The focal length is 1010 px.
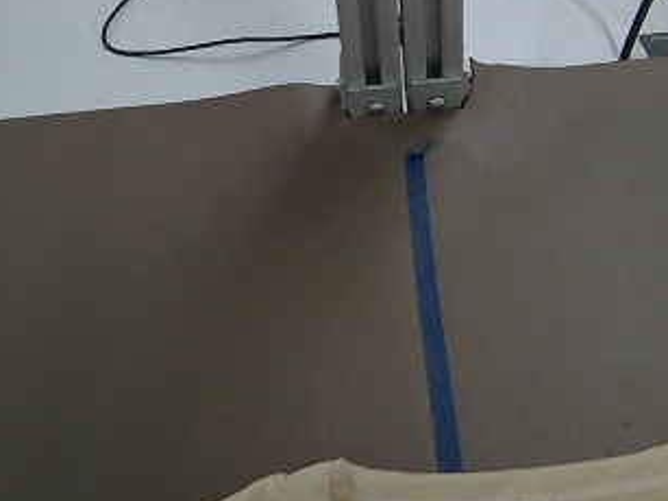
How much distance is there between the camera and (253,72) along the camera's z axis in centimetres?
72.9

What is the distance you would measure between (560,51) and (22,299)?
1.359 ft

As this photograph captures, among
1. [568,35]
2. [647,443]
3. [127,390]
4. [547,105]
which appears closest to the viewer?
[647,443]

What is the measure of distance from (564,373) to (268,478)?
0.135 m

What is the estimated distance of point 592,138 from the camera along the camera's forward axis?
20.65 inches

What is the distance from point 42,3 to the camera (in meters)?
0.803

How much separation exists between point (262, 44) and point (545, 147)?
294 millimetres

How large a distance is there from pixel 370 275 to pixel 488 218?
0.216ft

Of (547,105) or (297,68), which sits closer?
(547,105)

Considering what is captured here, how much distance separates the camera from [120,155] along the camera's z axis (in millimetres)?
549

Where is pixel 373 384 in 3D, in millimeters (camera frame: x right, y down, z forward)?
(17, 59, 454)

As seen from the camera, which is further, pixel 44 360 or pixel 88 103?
pixel 88 103

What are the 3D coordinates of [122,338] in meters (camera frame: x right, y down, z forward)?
(-0.101, 0.042, 0.480)

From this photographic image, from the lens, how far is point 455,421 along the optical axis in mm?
441

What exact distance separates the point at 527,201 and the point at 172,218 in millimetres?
180

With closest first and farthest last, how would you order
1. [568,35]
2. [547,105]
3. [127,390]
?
1. [127,390]
2. [547,105]
3. [568,35]

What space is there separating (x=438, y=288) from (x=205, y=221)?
125 millimetres

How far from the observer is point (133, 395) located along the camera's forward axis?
462 mm

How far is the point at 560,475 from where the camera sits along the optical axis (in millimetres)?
422

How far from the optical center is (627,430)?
1.419ft

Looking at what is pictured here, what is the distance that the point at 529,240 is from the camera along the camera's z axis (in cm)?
49.1

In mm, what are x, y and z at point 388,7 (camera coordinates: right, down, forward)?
(27, -118, 482)

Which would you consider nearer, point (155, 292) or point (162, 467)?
point (162, 467)
